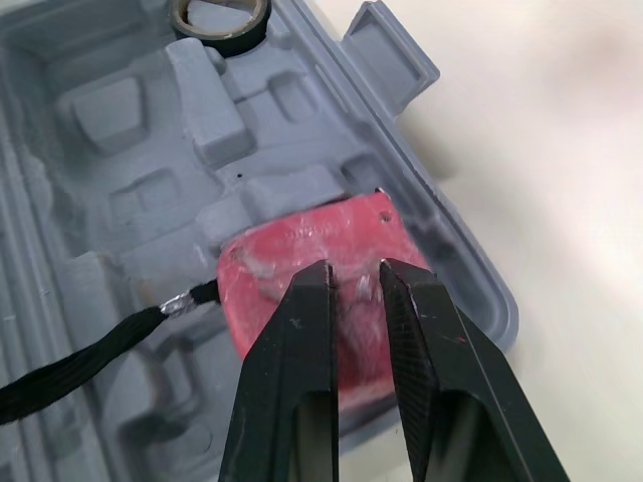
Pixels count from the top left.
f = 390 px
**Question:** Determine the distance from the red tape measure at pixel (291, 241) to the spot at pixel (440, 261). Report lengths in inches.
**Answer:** Around 1.8 inches.

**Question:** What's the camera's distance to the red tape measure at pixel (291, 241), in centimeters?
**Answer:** The depth is 11.4 centimeters.

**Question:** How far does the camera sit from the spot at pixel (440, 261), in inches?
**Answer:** That's 4.8 inches.

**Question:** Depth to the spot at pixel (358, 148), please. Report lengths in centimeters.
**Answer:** It's about 14.0 centimeters away.

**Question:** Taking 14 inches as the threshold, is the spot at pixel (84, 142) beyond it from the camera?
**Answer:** No.

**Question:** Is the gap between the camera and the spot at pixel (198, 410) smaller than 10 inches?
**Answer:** Yes.

